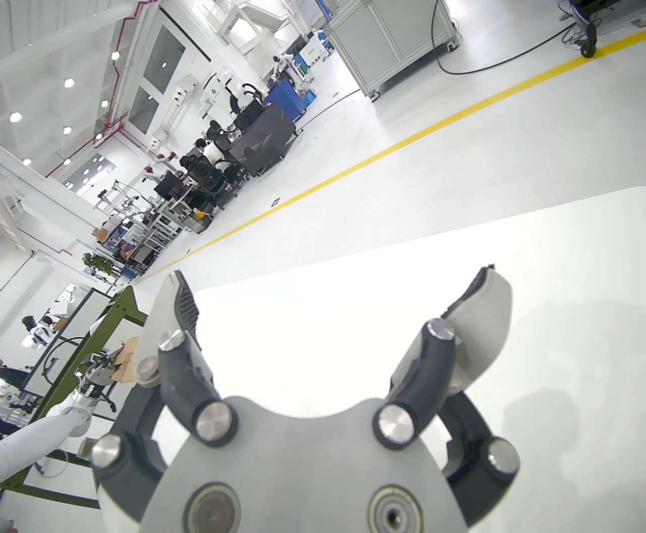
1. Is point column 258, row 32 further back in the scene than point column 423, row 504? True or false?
True
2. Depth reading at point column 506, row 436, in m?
0.16 metres
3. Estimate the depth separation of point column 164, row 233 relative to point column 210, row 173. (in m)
1.57 metres
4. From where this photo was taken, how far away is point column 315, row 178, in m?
2.48 metres
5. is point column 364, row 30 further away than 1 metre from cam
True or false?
True
